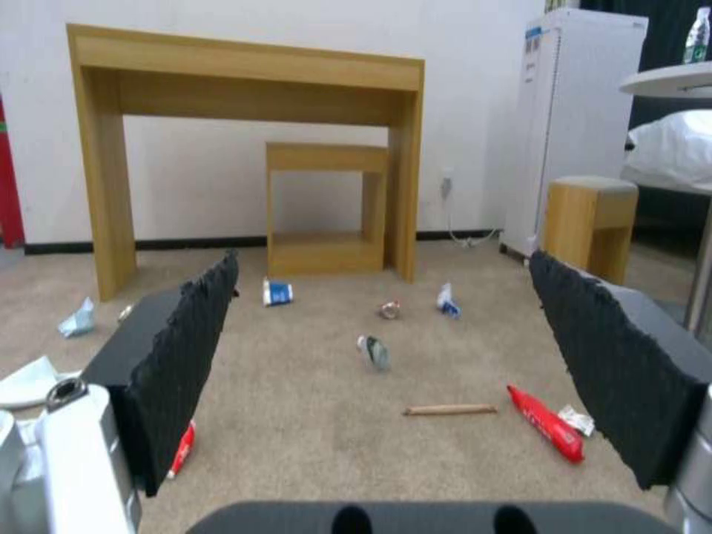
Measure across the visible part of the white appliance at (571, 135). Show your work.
True size ≈ 57.7 cm
Opposite edges: (517, 128), (625, 142)
Size in pixels = √((625 − 517)² + (142 − 128)²) = 109 px
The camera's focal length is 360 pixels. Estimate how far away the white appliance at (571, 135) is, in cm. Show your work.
Depth = focal length × true size / size in pixels = 360 × 57.7 / 109 = 190.6 cm
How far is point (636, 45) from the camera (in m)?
1.848
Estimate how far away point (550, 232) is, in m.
1.684
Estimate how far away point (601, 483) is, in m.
0.760
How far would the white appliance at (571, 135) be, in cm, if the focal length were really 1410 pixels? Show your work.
Depth = focal length × true size / size in pixels = 1410 × 57.7 / 109 = 746.4 cm
